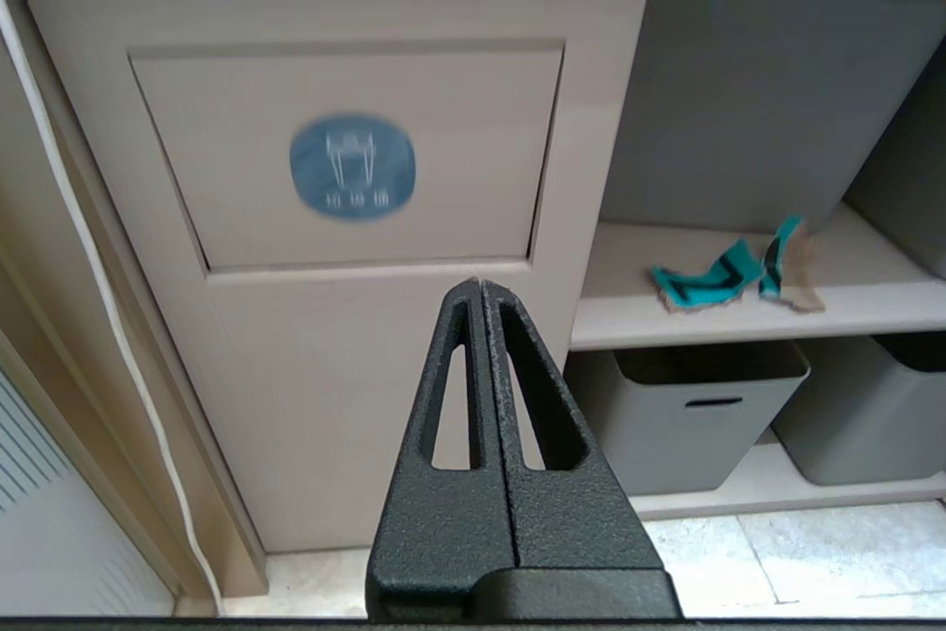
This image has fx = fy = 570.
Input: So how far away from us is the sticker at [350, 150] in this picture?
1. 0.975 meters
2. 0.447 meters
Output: 2. 0.447 meters
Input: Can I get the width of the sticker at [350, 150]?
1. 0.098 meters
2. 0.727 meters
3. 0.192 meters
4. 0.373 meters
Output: 1. 0.098 meters
